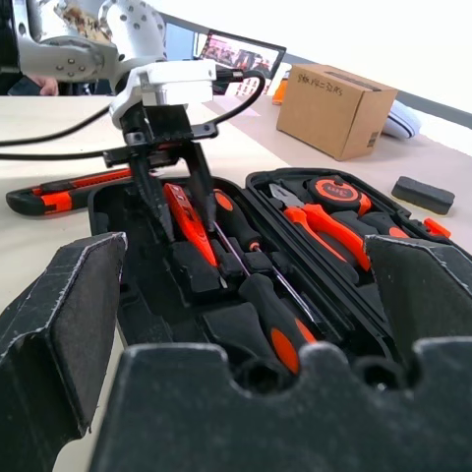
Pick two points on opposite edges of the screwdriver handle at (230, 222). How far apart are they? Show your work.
True size ≈ 2.1 cm
Edges: (223, 228), (243, 213)
Apparent size = √((243 - 223)² + (228 - 213)²) = 25 px
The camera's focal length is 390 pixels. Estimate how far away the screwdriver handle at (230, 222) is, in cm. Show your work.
Depth = focal length × true size / apparent size = 390 × 2.1 / 25 = 32.8 cm
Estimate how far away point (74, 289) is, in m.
0.065
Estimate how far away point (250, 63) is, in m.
0.989
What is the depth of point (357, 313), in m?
0.250
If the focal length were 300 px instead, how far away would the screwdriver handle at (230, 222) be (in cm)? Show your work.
Depth = focal length × true size / apparent size = 300 × 2.1 / 25 = 25.2 cm
